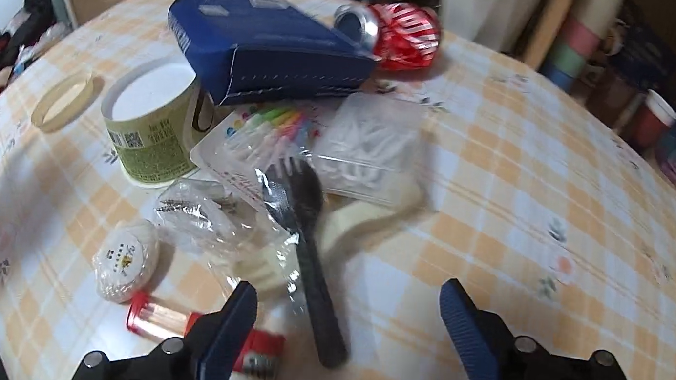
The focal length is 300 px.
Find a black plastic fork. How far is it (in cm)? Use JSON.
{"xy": [308, 247], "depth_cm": 13.9}
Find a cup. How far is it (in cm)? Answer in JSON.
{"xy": [154, 130], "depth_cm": 14.0}
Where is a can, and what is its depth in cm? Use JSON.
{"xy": [398, 32], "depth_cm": 25.6}
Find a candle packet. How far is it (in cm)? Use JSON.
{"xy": [262, 130], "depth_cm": 16.0}
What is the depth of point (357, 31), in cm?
22.2
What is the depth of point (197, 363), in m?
0.064
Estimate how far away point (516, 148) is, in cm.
23.0
